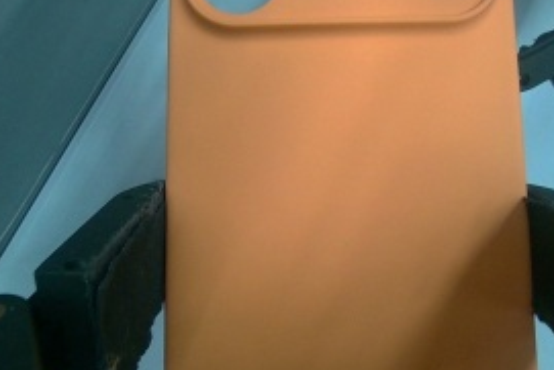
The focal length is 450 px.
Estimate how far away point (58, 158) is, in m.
0.154
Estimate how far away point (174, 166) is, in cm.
8.3
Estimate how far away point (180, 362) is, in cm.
8.1
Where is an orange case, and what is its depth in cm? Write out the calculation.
Pixel: (350, 319)
Edges: (168, 179), (524, 179)
Apparent size = 524 − 168 = 356 px
Actual size ≈ 6.7 cm
Distance from the camera = focal length × actual size ÷ apparent size = 450 × 6.7 ÷ 356 = 8.5 cm
